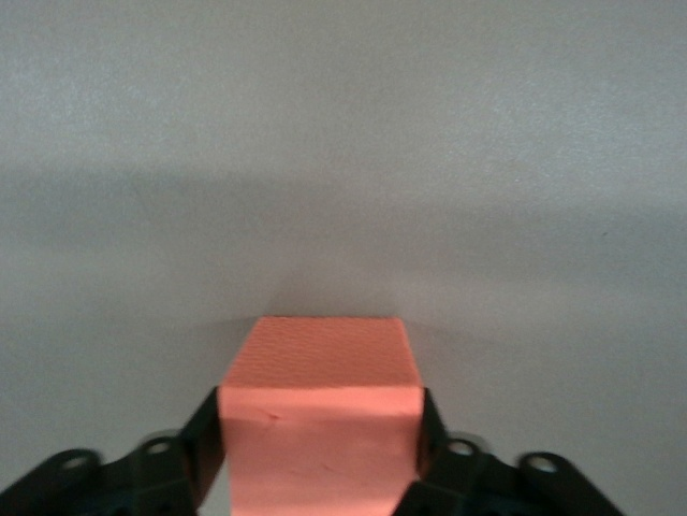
The surface at [362, 474] lies at roughly 125mm from the camera.
The depth of the surface at [192, 281] is 173mm.
Of the surface at [190, 435] and the surface at [244, 97], the one farther from the camera is the surface at [244, 97].
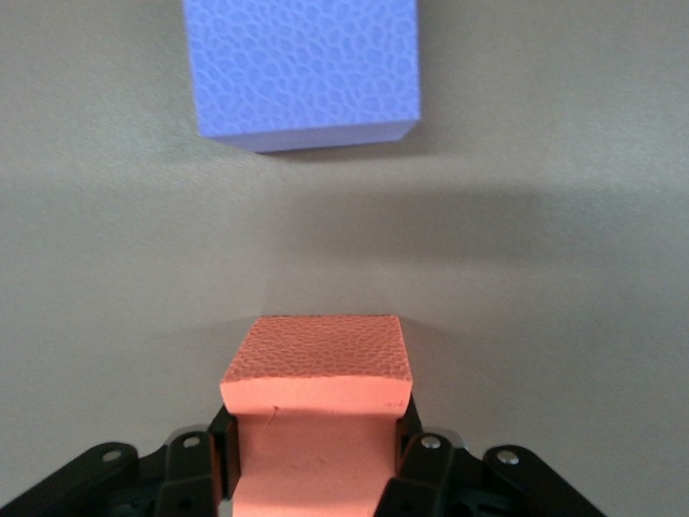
The surface at [383, 361] lies at roughly 136mm from the camera.
The depth of the surface at [283, 159] is 169mm.
Of the surface at [652, 287] and the surface at [87, 474], the one farther from the camera is the surface at [652, 287].
